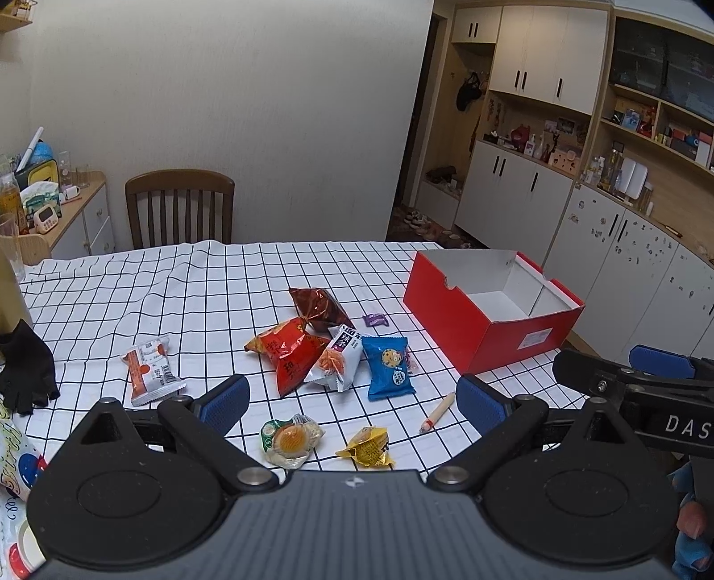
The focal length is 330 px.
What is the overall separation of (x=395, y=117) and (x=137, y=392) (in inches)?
53.21

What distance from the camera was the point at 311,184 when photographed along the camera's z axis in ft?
4.273

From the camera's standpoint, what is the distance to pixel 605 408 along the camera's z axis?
0.076 meters

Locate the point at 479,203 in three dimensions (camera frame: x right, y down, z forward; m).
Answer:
(0.982, -0.736, 2.418)

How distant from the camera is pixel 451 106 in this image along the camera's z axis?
8.795ft

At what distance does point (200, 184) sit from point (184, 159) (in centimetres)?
12.8

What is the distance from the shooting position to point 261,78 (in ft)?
3.188

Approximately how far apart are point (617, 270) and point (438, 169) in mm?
1937

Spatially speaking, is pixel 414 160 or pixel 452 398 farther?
pixel 414 160

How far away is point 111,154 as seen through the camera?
879mm

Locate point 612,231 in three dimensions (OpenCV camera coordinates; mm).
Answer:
(1479, -377, 1463)

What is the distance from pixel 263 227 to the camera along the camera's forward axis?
4.331 ft

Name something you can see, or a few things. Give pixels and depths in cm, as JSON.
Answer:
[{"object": "orange-and-white packet", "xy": [152, 370], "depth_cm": 33.9}, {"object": "checked tablecloth", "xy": [188, 286], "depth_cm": 52.9}, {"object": "blue cookie packet", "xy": [387, 366], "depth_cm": 40.7}]

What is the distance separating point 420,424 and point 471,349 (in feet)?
0.423

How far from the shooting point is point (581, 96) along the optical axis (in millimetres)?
1417

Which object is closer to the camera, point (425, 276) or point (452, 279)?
point (425, 276)

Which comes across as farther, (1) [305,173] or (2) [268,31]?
(1) [305,173]

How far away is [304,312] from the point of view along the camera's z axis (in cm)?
50.4
